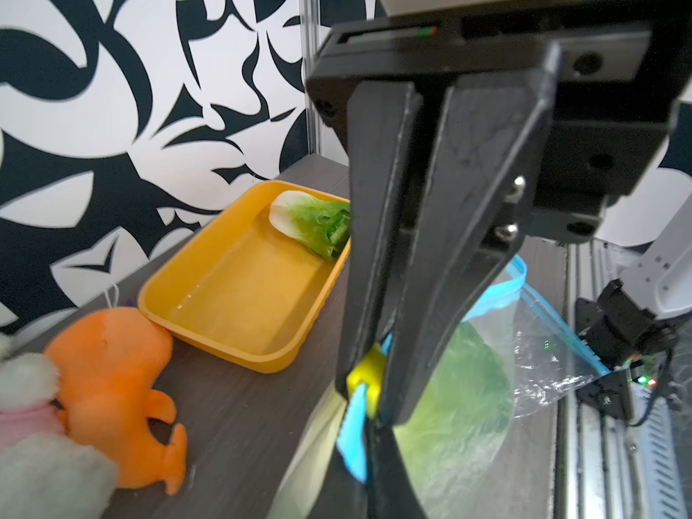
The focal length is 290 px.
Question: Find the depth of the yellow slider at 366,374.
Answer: 80 mm

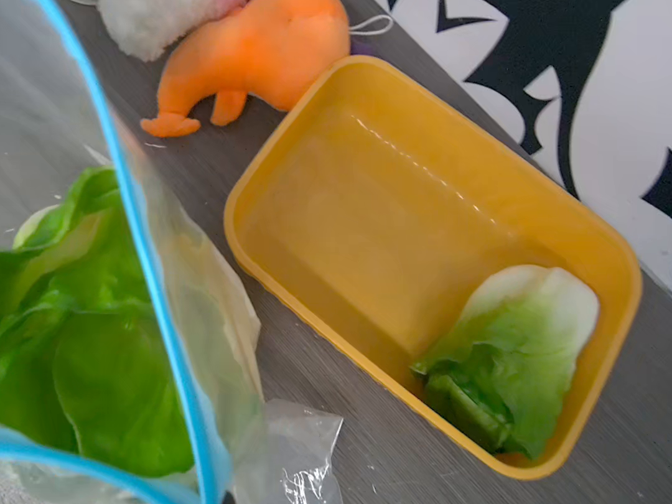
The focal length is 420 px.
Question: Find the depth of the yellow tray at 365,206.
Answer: 474 mm

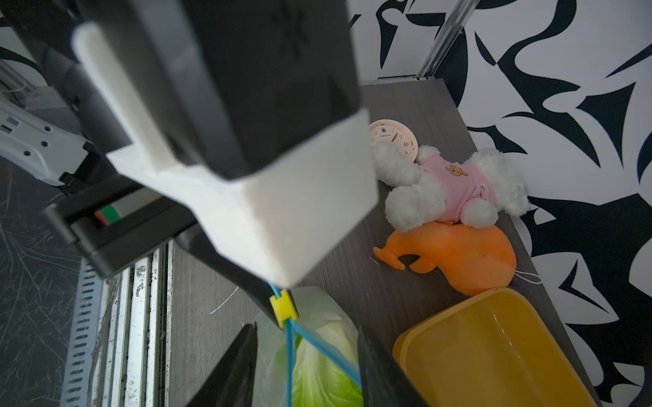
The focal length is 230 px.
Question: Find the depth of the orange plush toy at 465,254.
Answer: 371 mm

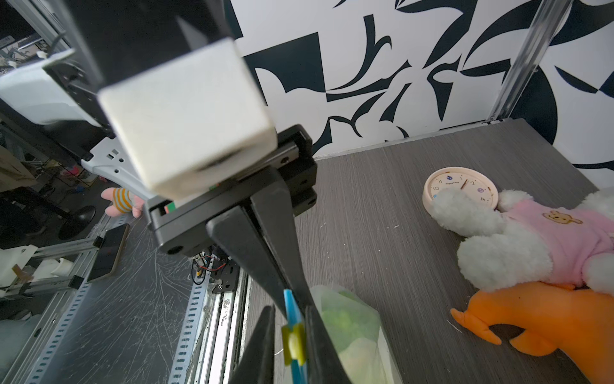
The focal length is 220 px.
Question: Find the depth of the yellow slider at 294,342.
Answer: 90 mm

